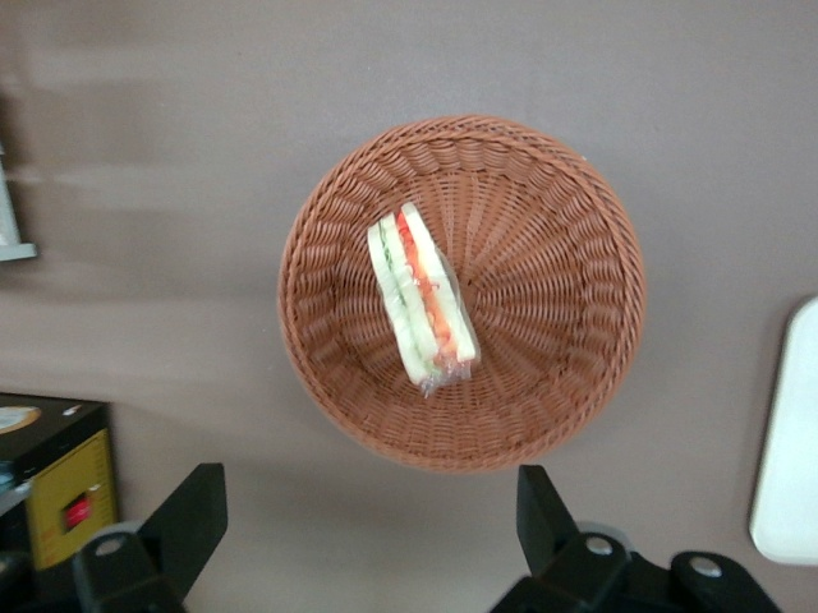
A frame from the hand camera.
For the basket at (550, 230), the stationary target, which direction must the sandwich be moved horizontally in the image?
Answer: right
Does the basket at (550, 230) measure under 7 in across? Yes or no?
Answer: no
